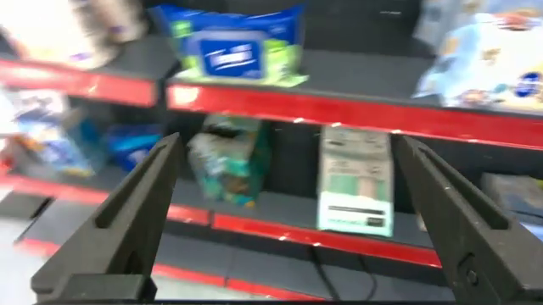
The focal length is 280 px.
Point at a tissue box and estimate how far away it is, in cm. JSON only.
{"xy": [355, 174], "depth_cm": 69.9}
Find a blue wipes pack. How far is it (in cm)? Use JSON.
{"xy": [236, 47], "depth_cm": 38.7}
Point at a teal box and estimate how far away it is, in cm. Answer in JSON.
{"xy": [229, 147], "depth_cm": 61.4}
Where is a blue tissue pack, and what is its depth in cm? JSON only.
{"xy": [131, 139], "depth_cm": 69.8}
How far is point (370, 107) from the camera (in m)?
0.41
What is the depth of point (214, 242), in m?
1.02
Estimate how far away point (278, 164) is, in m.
0.83
